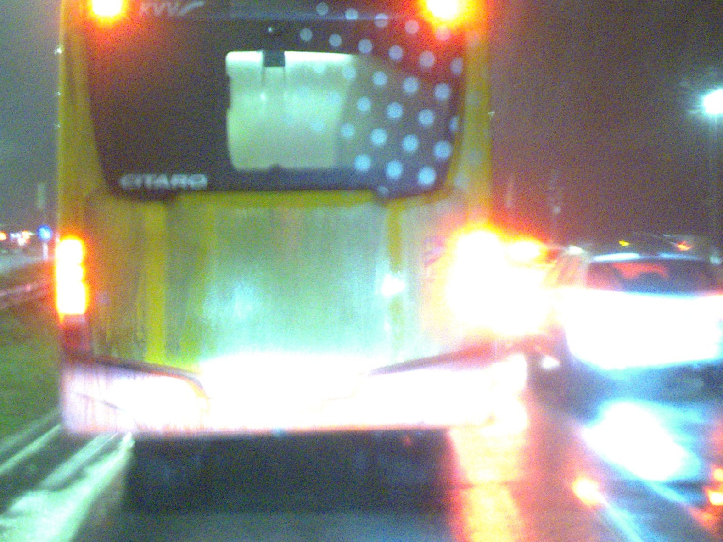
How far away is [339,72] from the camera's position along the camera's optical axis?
8.76 meters

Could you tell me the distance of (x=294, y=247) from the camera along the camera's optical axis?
345 inches

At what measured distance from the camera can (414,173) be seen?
8.81 meters

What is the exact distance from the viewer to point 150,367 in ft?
28.8

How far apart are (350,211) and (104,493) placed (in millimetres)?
2337

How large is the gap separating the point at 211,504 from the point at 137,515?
0.59 metres

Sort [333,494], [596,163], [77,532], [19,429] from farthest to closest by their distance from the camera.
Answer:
[596,163] > [19,429] > [333,494] > [77,532]

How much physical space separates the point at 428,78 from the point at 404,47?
0.22 m

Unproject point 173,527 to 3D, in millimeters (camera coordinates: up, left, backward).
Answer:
(-1374, 1015, -8489)

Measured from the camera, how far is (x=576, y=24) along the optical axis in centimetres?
5136

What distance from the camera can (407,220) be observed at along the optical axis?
876 cm

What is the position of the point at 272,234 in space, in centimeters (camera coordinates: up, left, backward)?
(20, 49, -873)

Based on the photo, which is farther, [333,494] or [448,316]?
[333,494]

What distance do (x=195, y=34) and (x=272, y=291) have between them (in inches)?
58.1

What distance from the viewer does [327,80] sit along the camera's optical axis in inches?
345

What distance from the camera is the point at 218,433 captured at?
345 inches

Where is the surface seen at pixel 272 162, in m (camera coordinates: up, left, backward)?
(0.60, 0.50, -8.74)

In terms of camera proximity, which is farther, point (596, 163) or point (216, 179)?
point (596, 163)

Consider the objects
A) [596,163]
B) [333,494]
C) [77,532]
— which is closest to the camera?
[77,532]

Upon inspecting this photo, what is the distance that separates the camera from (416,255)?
8.78 m

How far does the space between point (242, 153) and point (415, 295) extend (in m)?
1.24

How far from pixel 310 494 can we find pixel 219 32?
2.73m

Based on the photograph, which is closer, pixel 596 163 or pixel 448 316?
pixel 448 316
